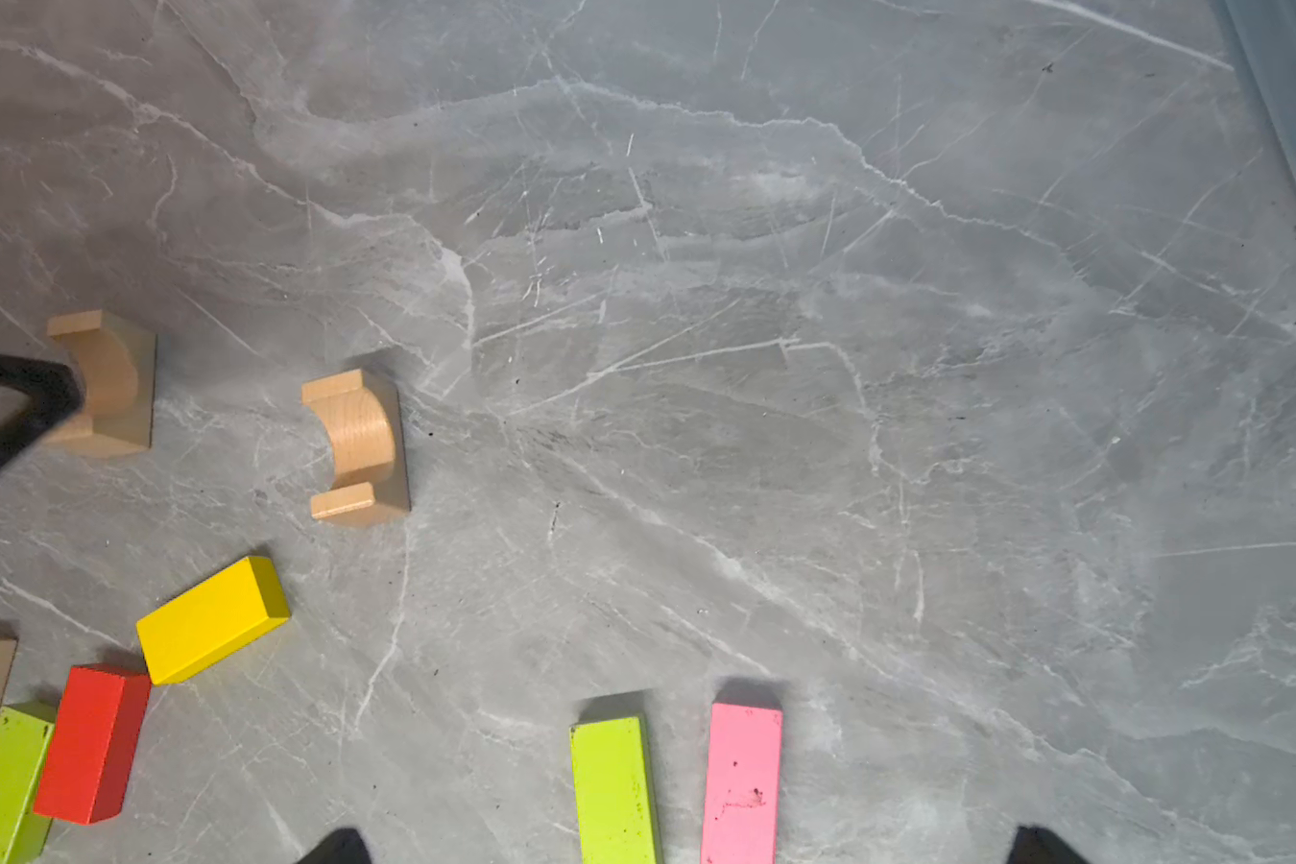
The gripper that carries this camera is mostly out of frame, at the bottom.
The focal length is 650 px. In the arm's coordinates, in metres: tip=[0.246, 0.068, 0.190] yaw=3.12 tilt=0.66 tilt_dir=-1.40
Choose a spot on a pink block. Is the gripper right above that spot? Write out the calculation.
Pink block: pixel (740, 792)
Spot straight below the gripper: (741, 710)
Offset right in the picture ≈ 0.000 m
Offset up in the picture ≈ -0.028 m
Picture right, in the arm's axes = (cos(yaw), sin(yaw)) = (cos(3.12), sin(3.12)) = (-1.000, 0.022)
Picture up, in the arm's axes = (-sin(yaw), cos(yaw)) = (-0.022, -1.000)
Move = offset right × picture right + offset up × picture up = 0.000 × (-1.000, 0.022) + (-0.028) × (-0.022, -1.000) = (0.001, 0.028) m
Goal = tip + move = (0.246, 0.068) + (0.001, 0.028) = (0.247, 0.096) m
Distance to move = √(0.001² + 0.028²) = 0.028 m
Lined up (within 0.02 m)? 0.028 ≥ 0.02, so no
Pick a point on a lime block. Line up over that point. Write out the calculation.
Lime block: pixel (615, 802)
Spot straight below the gripper: (741, 710)
Offset right in the picture ≈ -0.050 m
Offset up in the picture ≈ -0.033 m
Picture right, in the arm's axes = (cos(yaw), sin(yaw)) = (cos(3.12), sin(3.12)) = (-1.000, 0.022)
Picture up, in the arm's axes = (-sin(yaw), cos(yaw)) = (-0.022, -1.000)
Move = offset right × picture right + offset up × picture up = -0.050 × (-1.000, 0.022) + (-0.033) × (-0.022, -1.000) = (0.051, 0.032) m
Goal = tip + move = (0.246, 0.068) + (0.051, 0.032) = (0.297, 0.100) m
Distance to move = √(0.051² + 0.032²) = 0.060 m
Lined up before the move (within 0.02 m)? 0.060 ≥ 0.02, so no
